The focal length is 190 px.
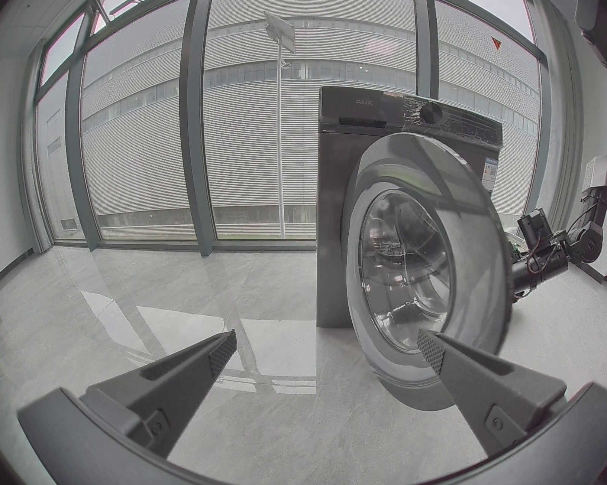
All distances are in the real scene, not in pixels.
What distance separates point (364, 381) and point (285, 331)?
0.365 meters

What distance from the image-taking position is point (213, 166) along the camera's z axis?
4.002 feet

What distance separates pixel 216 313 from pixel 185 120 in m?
1.099

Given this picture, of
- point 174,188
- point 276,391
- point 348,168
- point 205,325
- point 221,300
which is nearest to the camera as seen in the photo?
point 348,168

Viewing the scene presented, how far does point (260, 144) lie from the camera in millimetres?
1147

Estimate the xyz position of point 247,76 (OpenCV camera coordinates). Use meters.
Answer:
(-0.377, -1.031, 0.954)

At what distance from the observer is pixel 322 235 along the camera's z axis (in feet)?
1.859

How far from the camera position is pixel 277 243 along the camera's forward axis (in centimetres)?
140.0

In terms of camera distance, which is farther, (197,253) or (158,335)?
(197,253)

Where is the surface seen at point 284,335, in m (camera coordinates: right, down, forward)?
(-0.083, 0.378, 0.747)

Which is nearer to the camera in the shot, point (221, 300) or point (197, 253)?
point (221, 300)

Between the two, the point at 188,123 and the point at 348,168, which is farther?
the point at 188,123

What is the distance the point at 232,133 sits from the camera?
112.3cm

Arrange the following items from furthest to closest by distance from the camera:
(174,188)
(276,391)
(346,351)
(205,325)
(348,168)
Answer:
(174,188) → (205,325) → (346,351) → (276,391) → (348,168)

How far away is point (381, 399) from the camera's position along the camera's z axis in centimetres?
47.9

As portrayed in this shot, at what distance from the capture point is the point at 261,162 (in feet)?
3.930

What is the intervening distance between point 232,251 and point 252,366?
94.2 centimetres

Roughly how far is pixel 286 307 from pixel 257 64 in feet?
4.683

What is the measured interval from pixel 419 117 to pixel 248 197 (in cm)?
114.7

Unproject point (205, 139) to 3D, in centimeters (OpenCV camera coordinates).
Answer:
(-67.6, -69.0, 114.0)

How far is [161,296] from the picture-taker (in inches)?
36.79

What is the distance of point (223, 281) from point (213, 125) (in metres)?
1.003

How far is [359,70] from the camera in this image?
0.889 m
